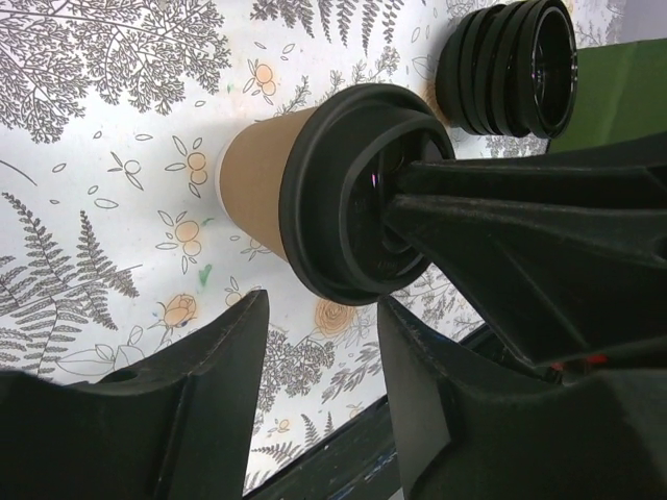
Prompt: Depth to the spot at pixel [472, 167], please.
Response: The depth is 0.144 m.

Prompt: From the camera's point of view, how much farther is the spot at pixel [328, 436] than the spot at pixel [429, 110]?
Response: It's 0.164 m farther away.

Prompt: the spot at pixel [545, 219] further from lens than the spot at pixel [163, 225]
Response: no

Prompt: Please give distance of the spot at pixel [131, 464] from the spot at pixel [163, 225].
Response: approx 0.167 m

